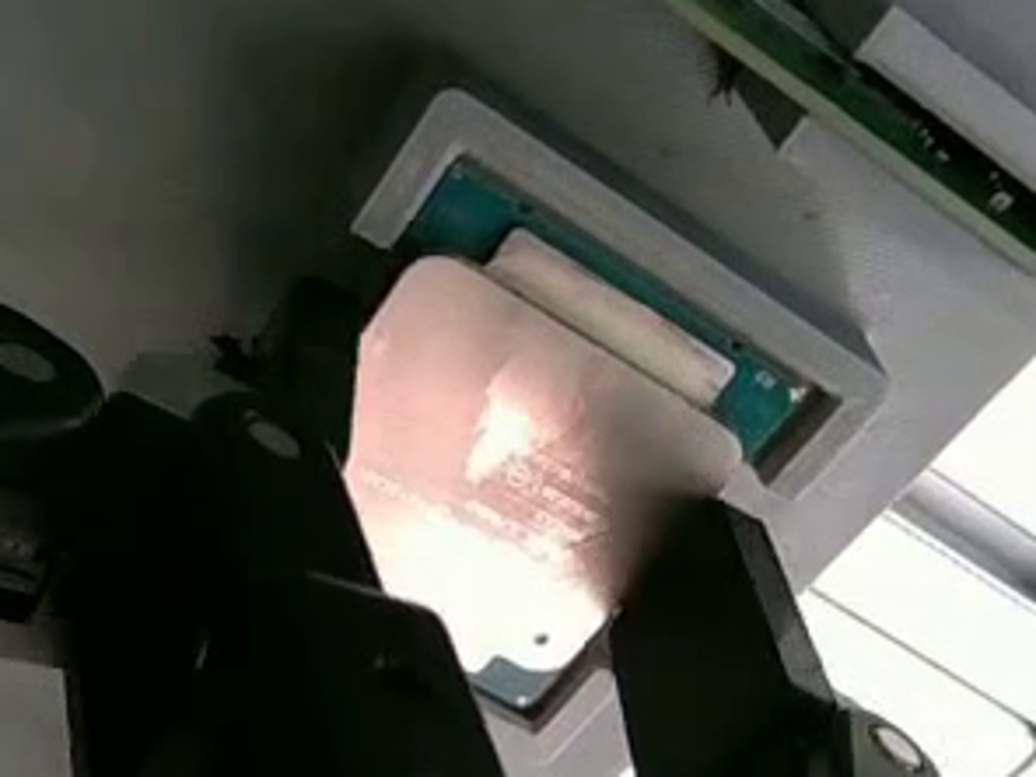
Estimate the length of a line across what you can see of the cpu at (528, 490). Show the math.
Actual size ≈ 4.0 cm
Edge pixels: (360, 340), (626, 578)
Size in the image = √((626 − 360)² + (578 − 340)²) = 357 px
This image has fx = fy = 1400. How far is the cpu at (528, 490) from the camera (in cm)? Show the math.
Distance from the camera = focal length × actual size ÷ size in the image = 1400 × 4.0 ÷ 357 = 15.7 cm
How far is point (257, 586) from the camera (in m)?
0.092
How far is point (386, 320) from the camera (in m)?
0.139
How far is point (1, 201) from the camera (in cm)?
15.0
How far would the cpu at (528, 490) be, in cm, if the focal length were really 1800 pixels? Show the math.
Distance from the camera = focal length × actual size ÷ size in the image = 1800 × 4.0 ÷ 357 = 20.2 cm
